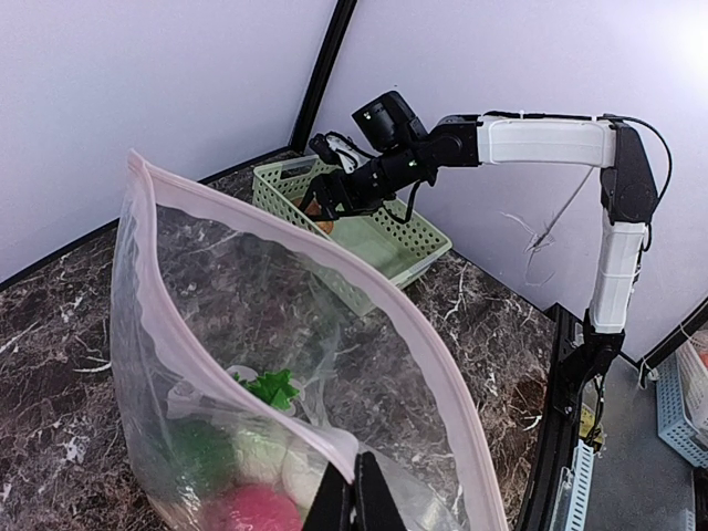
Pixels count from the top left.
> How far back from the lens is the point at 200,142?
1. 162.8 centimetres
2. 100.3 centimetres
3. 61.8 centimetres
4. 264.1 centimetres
3.
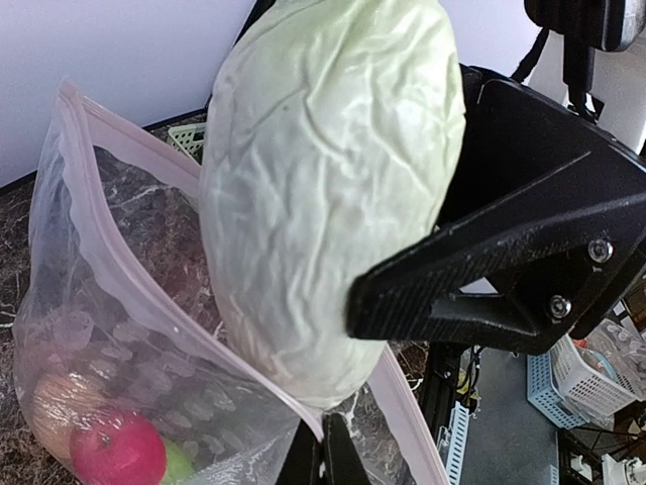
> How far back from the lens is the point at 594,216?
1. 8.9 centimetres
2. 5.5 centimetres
2.
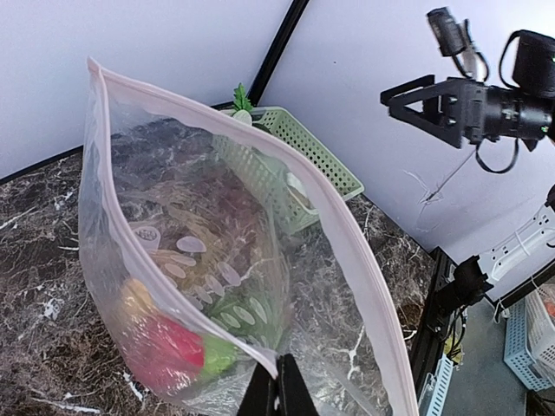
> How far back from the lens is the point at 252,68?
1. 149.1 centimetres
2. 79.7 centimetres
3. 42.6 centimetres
2.
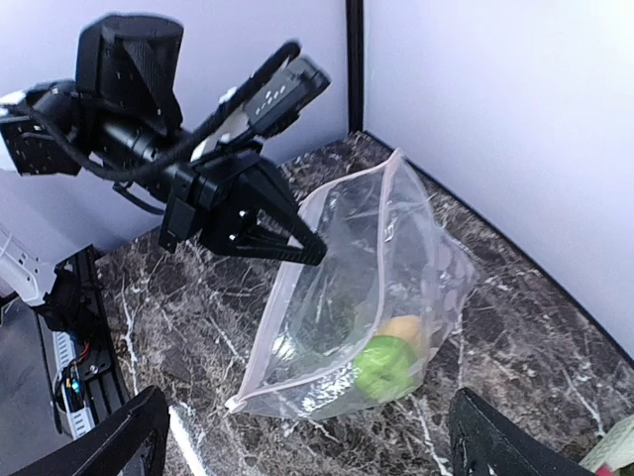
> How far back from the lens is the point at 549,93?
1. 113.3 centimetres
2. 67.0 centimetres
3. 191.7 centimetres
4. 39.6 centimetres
4.
